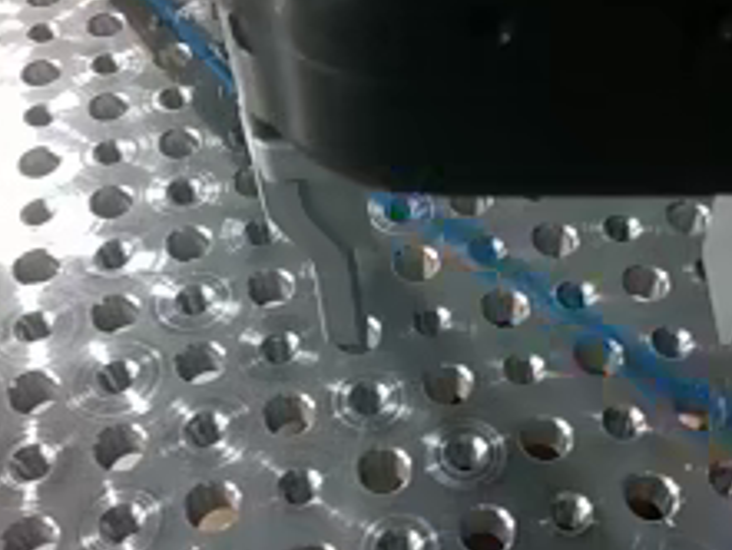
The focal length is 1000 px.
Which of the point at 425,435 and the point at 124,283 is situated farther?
the point at 124,283

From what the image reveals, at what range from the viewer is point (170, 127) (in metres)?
0.224

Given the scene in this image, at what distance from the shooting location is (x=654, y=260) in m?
0.193

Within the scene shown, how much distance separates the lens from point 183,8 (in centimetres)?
24.9

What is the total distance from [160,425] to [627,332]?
8.5cm

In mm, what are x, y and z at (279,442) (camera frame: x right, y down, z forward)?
(-15, 29, 175)

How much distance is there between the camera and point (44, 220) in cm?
21.0

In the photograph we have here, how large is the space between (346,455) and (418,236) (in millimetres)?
50

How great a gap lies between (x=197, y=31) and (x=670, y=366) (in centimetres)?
13.7

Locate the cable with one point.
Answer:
[617, 346]

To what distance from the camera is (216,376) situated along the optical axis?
0.184 metres

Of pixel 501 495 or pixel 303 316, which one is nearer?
pixel 501 495

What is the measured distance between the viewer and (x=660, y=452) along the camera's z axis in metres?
0.168

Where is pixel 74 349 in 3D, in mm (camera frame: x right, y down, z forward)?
(-53, 14, 190)

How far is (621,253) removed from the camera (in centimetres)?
19.5

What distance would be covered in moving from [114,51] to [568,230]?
115 mm

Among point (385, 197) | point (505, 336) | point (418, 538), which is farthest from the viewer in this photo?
point (385, 197)

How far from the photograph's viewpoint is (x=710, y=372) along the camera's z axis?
0.581ft
